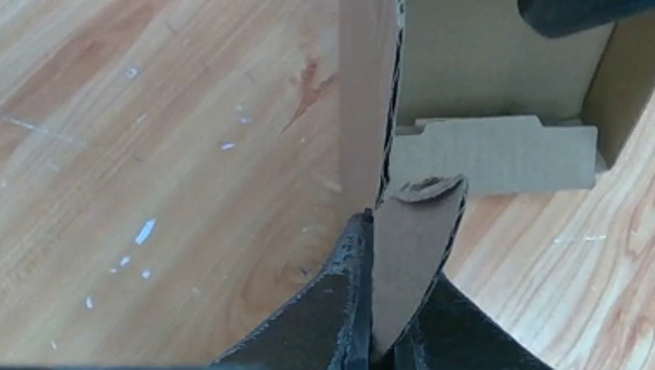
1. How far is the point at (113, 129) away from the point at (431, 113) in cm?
10.3 cm
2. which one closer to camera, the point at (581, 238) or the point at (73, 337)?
the point at (73, 337)
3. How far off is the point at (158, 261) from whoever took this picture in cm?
23.9 cm
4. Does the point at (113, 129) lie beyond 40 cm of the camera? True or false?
false
